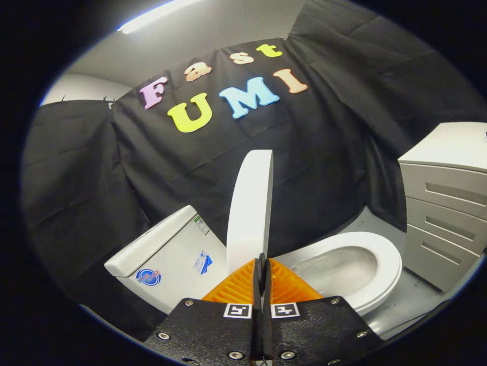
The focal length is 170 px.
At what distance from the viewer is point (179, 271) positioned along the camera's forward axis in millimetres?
289

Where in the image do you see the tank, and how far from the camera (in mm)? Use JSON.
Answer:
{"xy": [167, 255], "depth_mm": 293}

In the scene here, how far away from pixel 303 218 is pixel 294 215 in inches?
2.96

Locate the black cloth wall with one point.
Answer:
[77, 178]

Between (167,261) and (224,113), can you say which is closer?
(167,261)

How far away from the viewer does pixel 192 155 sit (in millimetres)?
962

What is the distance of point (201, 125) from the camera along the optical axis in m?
0.98

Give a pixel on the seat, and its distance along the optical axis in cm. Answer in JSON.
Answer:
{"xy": [382, 255], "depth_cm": 24.6}

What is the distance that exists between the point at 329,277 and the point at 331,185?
2.531 ft

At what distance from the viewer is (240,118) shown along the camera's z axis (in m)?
0.97

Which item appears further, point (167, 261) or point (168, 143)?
point (168, 143)

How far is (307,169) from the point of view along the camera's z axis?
97.5cm

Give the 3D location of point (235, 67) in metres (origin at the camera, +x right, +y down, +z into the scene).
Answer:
(-0.103, -1.023, 0.981)

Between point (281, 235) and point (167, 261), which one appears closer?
point (167, 261)

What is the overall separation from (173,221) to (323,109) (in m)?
1.15

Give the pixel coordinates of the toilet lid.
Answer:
(249,208)

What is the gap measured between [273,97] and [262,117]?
0.20m

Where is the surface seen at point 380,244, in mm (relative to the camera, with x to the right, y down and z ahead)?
(327, 172, 275)

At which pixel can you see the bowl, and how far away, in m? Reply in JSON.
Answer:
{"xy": [341, 268], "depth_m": 0.354}

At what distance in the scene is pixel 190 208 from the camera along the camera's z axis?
0.45 m

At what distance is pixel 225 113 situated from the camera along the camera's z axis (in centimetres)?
97.4

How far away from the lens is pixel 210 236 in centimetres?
45.4
